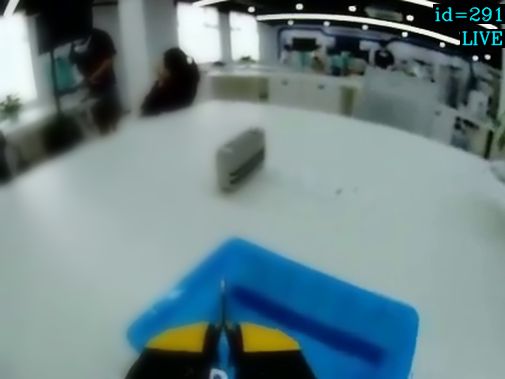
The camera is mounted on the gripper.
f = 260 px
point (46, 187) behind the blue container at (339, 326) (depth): 22.6 cm
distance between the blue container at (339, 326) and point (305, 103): 254.4 cm
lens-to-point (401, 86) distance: 114.3 cm
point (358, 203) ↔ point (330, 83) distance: 226.2 cm
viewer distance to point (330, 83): 227.6 cm
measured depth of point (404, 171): 47.6 cm
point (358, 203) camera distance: 37.0 cm
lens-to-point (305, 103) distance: 247.7 cm
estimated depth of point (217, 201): 37.2 cm
